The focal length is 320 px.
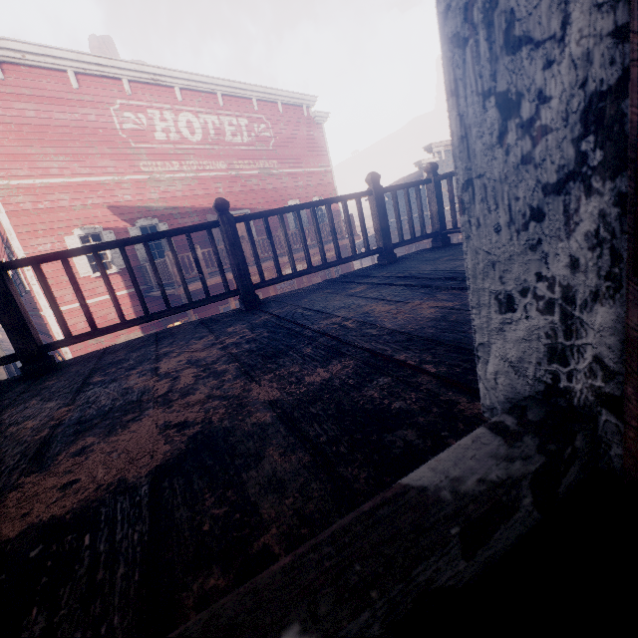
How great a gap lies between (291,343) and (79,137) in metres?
13.6

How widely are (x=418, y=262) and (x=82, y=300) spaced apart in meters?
3.32

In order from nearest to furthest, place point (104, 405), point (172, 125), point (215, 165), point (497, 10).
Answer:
point (497, 10), point (104, 405), point (172, 125), point (215, 165)

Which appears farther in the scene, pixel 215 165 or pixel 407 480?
pixel 215 165

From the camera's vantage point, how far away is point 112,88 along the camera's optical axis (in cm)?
1155

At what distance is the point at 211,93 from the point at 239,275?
49.7ft

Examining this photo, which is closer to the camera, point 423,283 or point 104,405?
point 104,405

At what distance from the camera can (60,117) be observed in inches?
414

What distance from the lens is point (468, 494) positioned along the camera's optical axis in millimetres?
430

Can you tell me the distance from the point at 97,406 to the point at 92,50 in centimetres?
11200

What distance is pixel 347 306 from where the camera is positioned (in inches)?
96.0

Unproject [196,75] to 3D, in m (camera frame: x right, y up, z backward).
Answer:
(-5.14, 10.27, -13.44)

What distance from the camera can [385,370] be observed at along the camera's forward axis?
132 cm

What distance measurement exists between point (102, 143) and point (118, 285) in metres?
5.06

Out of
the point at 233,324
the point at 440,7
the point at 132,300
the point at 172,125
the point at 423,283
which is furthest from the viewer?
the point at 172,125

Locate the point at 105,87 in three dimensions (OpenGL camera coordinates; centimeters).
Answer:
(-764, 828, -1140)

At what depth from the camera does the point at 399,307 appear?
6.92ft

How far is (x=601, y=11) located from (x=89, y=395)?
234cm

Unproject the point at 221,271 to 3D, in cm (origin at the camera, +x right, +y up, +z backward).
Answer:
(-99, 48, -325)

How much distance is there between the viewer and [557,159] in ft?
1.47

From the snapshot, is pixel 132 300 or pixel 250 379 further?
pixel 132 300

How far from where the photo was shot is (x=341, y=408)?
1.11 meters

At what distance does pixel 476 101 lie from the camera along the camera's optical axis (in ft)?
1.70
